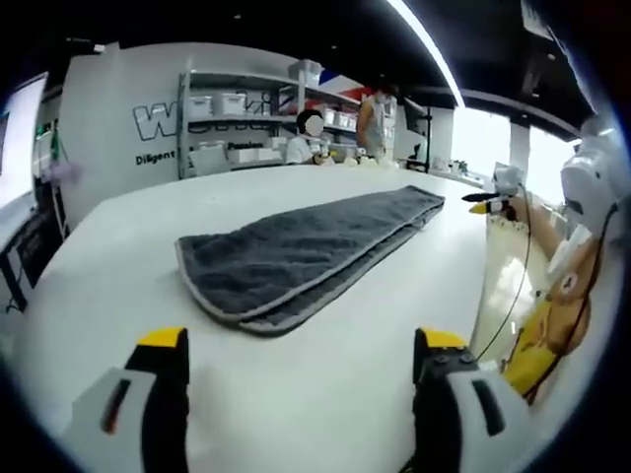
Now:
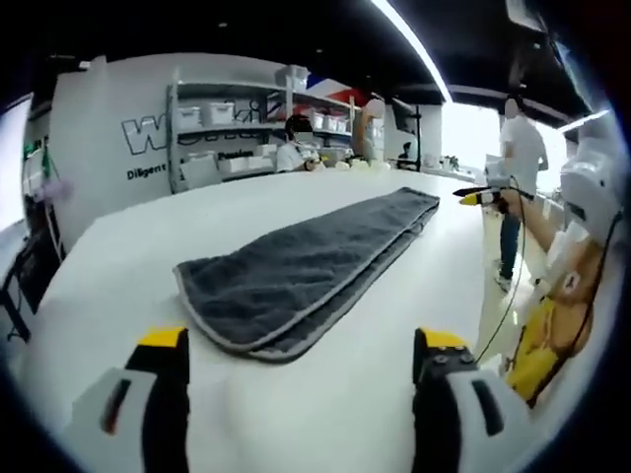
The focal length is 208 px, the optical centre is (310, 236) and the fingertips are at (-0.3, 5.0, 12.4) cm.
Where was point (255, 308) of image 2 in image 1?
[250, 283]
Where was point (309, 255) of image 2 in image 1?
[307, 238]
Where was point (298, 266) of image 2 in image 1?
[296, 248]
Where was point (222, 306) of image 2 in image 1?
[217, 279]
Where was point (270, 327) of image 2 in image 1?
[263, 300]
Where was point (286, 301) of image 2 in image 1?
[280, 278]
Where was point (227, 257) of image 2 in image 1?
[227, 235]
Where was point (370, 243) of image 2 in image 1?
[370, 232]
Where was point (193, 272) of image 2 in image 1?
[194, 247]
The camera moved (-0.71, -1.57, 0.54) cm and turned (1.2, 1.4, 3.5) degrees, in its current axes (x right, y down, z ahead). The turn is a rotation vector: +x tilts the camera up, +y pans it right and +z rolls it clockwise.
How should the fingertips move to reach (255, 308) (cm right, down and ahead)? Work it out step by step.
Same point in image 1: (250, 283)
Lens distortion: too large to triangulate
Depth ~ 17.9 cm
Right of the camera ~ -5.1 cm
Down from the camera ~ 6.7 cm
From the fingertips = (right, down, depth) - fingertips = (-5.1, 6.7, 17.9) - (-0.3, 5.0, 12.4) = (-4.8, 1.7, 5.5) cm
Between the fingers? no
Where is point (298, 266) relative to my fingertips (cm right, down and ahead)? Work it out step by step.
Same point in image 1: (296, 248)
Lens distortion: small
Without the rotation = (296, 248) rotated by (-1.2, -1.4, -3.5) degrees = (292, 253)
Parallax in y = 253 - 266 = -13 px
Pixels from centre = 253 - 236 = 17 px
Depth = (focal length * move down - pixels from centre * move ahead) / parallax = (208 * (-1.57) - 17 * 0.54) / (-13) = (-326.56 - 9.18) / (-13) = -335.74 / (-13) = 25.8 cm
Right of the camera = (x - centre x) * depth / focal length = (298 - 310) * 25.8 / 208 = -1.5 cm
Down from the camera = (y - centre y) * depth / focal length = (266 - 236) * 25.8 / 208 = 3.7 cm
From the fingertips = (right, down, depth) - fingertips = (-1.5, 3.7, 25.8) - (-0.3, 5.0, 12.4) = (-1.2, -1.3, 13.4) cm
Between the fingers? no
